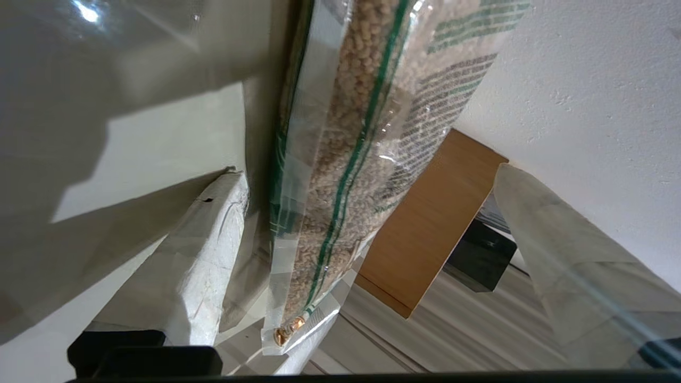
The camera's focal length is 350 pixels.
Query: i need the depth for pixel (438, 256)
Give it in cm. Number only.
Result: 63.0
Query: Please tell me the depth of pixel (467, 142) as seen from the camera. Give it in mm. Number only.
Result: 641
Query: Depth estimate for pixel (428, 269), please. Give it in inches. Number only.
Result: 24.8
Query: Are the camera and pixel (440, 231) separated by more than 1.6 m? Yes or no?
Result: No
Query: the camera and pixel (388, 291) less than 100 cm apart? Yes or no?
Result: Yes
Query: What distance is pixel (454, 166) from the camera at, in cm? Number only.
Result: 64.3
